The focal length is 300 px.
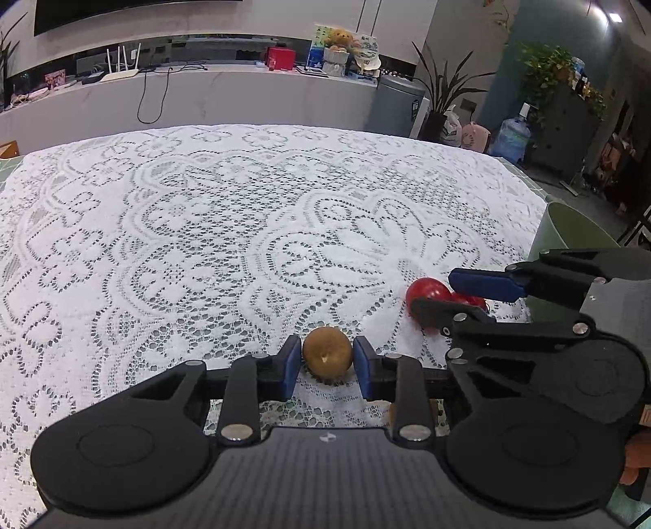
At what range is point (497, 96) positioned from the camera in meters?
1.944

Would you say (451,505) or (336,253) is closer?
(451,505)

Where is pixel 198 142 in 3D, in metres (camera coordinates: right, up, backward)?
(-0.162, 0.163, -0.334)

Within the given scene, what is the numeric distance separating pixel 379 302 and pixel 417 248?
84mm

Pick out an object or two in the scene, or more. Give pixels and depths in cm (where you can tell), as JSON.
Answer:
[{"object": "low cabinet", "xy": [204, 94], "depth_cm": 123.4}, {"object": "white lace tablecloth", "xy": [204, 228]}, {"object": "brown kiwi", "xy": [328, 358], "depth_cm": 14.9}, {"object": "tomatoes", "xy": [427, 291], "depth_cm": 19.4}]

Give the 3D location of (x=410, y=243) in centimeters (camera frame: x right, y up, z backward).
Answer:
(7.6, 2.6, -26.9)

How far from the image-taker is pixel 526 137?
1.910 meters

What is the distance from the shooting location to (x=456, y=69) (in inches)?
59.13

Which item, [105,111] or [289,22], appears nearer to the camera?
[105,111]

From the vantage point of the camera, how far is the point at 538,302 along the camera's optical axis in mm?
211

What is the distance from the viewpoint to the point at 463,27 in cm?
146.0

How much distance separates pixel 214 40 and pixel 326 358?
6.045ft

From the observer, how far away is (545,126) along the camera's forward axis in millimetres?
1954

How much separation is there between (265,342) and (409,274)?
126mm

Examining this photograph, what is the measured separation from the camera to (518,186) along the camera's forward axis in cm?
49.4

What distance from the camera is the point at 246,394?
7.9 cm

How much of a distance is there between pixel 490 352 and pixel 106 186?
13.51 inches

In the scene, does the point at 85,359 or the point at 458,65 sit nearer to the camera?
the point at 85,359
